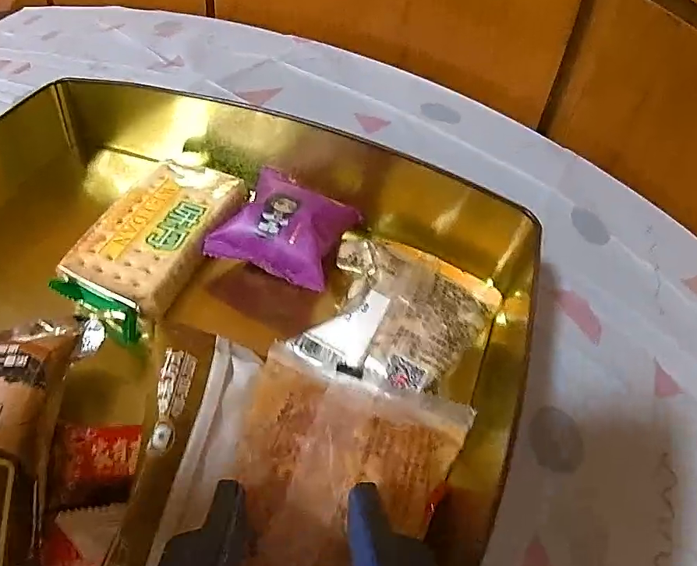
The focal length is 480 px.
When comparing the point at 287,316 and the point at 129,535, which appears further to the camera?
the point at 287,316

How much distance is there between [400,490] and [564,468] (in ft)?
0.312

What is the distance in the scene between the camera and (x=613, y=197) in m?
0.317

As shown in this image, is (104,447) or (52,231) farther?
(52,231)

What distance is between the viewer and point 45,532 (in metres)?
0.115

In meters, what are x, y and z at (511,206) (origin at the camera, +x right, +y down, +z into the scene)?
(0.069, -0.034, 0.196)

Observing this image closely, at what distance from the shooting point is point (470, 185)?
202mm

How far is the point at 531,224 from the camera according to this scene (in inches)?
7.57

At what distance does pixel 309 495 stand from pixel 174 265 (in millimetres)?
111

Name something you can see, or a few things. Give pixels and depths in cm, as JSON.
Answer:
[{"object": "dotted tablecloth", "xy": [687, 373], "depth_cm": 22.7}]

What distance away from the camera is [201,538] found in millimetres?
81

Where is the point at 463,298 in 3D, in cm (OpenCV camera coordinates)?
(4.8, 0.5, 19.7)

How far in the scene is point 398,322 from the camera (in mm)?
170

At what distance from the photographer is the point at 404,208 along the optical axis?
8.83 inches

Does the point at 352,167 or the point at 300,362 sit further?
the point at 352,167

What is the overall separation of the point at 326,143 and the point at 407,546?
0.585 ft

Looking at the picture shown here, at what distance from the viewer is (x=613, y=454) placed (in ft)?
0.618

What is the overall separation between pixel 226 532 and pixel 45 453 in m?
0.086
